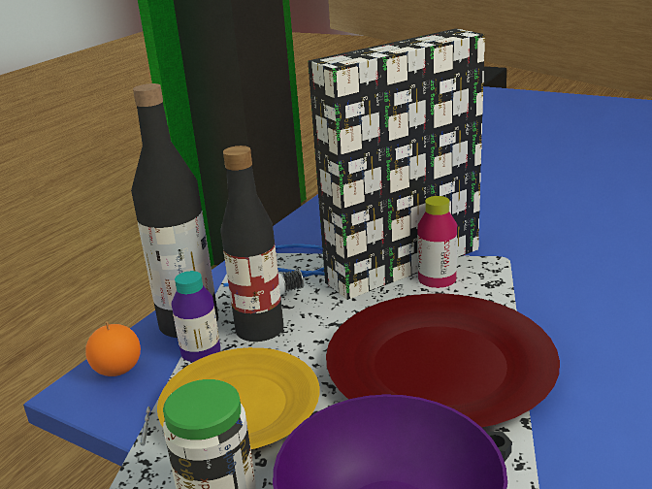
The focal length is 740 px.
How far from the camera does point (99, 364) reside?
81.4 cm

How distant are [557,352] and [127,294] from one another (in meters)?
1.84

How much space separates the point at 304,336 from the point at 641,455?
384mm

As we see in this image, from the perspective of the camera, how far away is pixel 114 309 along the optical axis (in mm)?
2323

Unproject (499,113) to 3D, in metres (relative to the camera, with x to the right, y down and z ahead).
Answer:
(0.368, -0.279, 1.589)

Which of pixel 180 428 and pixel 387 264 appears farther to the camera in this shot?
pixel 387 264

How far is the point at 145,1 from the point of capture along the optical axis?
2.06m

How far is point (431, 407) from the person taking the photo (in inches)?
26.72

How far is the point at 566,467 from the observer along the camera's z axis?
0.68 m

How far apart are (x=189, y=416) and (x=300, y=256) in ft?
1.59

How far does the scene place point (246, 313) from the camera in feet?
2.85

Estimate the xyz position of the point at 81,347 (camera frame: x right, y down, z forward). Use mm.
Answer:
(-714, 301, 2146)

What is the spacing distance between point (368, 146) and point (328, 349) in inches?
9.62

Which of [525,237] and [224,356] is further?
[525,237]

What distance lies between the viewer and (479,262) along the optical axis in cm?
102.1

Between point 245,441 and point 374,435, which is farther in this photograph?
point 374,435

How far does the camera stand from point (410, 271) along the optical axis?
1.00 m

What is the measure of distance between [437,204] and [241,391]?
33.7cm

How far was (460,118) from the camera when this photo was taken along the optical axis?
0.94 metres

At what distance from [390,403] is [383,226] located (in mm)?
305

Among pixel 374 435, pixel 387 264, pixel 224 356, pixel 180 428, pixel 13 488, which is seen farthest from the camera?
pixel 13 488

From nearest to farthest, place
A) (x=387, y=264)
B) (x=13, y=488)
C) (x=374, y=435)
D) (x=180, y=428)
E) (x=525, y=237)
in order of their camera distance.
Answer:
(x=180, y=428) < (x=374, y=435) < (x=387, y=264) < (x=525, y=237) < (x=13, y=488)

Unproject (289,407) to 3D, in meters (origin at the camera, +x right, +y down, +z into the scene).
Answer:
(-0.037, 0.168, 0.762)
